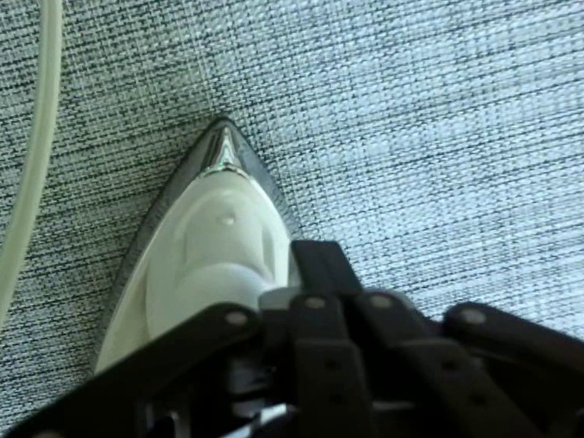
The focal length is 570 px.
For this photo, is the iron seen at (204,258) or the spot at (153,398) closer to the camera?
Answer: the spot at (153,398)
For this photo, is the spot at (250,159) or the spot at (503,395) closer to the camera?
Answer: the spot at (503,395)
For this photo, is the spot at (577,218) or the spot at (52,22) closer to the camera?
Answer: the spot at (52,22)
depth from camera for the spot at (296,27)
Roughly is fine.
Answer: 224 mm
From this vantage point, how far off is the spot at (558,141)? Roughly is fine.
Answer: 254 mm
